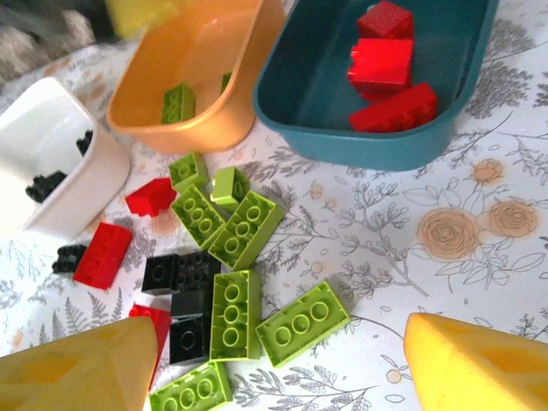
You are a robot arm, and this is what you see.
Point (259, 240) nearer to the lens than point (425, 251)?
No.
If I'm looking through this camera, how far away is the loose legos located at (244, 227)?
283 millimetres.
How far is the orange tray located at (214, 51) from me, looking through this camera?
436 millimetres.
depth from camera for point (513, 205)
225 millimetres.
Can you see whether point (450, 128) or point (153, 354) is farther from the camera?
Point (450, 128).
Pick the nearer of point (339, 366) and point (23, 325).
Point (339, 366).
